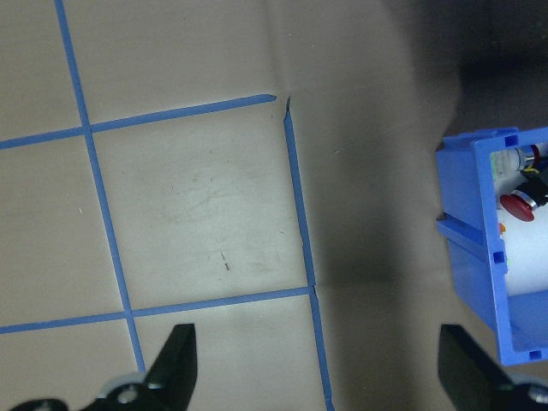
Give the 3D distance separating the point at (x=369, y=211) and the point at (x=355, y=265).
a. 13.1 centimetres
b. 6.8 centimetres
b
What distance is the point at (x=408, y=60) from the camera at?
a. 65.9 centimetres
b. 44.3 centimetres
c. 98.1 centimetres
b
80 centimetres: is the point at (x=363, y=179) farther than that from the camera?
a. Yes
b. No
b
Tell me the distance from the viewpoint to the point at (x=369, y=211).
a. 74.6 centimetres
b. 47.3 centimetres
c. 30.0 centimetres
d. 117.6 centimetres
b
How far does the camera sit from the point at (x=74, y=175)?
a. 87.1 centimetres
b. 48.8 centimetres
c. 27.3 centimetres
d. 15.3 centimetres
b
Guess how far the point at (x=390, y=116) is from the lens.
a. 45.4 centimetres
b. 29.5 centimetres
a
